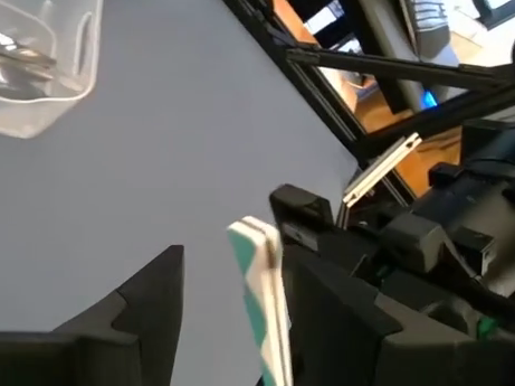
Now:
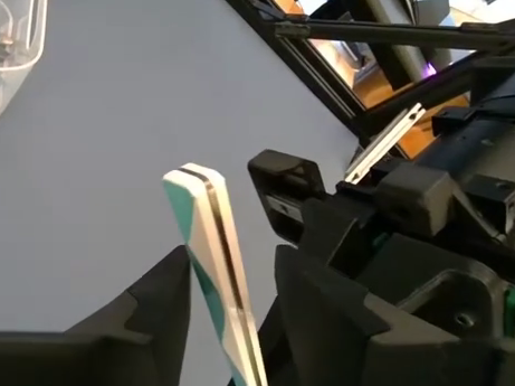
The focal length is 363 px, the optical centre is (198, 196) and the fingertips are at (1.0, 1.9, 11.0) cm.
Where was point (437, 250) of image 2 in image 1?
[428, 285]
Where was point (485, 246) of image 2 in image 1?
[465, 284]
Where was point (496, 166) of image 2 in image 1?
[477, 220]
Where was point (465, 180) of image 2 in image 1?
[452, 230]
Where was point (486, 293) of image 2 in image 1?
[464, 322]
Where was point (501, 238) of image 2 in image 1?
[477, 279]
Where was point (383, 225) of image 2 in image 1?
[386, 259]
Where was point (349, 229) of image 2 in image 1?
[359, 264]
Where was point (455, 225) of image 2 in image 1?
[443, 265]
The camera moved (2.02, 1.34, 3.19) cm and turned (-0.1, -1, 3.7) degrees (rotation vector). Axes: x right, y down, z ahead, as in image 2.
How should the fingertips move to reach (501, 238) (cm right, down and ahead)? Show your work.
Same point in image 1: (477, 279)
Lens distortion: small
Corrected for the turn = (477, 279) rotated by (0.1, 1, -3.7) degrees = (492, 261)
Disparity in y = 261 − 238 = 23 px
Pixels from centre = 261 − 196 = 65 px
Depth = (focal length × move down − pixels from centre × move ahead) ÷ disparity = (363 × 1.34 − 65 × 3.19) ÷ 23 = (486.42 − 207.35) ÷ 23 = 279.07 ÷ 23 = 12.1 cm
Right of the camera = (x − centre x) × depth ÷ focal length = (501 − 198) × 12.1 ÷ 363 = 10.1 cm
Down from the camera = (y − centre y) × depth ÷ focal length = (238 − 196) × 12.1 ÷ 363 = 1.4 cm
From the fingertips = (right, down, depth) − fingertips = (10.1, 1.4, 12.1) − (1.0, 1.9, 11.0) = (9.1, -0.5, 1.1) cm
If I closed now, would that point be between the fingertips? no
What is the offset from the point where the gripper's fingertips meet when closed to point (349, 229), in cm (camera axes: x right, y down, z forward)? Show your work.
Same point in image 1: (359, 264)
Lens distortion: small
Corrected for the turn = (359, 264) rotated by (0.1, 1, -3.7) degrees = (371, 253)
Disparity in y = 253 − 229 = 24 px
Pixels from centre = 253 − 196 = 57 px
Depth = (focal length × move down − pixels from centre × move ahead) ÷ disparity = (363 × 1.34 − 57 × 3.19) ÷ 24 = (486.42 − 181.83) ÷ 24 = 304.59 ÷ 24 = 12.7 cm
Right of the camera = (x − centre x) × depth ÷ focal length = (349 − 198) × 12.7 ÷ 363 = 5.3 cm
Down from the camera = (y − centre y) × depth ÷ focal length = (229 − 196) × 12.7 ÷ 363 = 1.2 cm
From the fingertips = (right, down, depth) − fingertips = (5.3, 1.2, 12.7) − (1.0, 1.9, 11.0) = (4.3, -0.7, 1.7) cm
If I closed now, would that point be between the fingertips? no
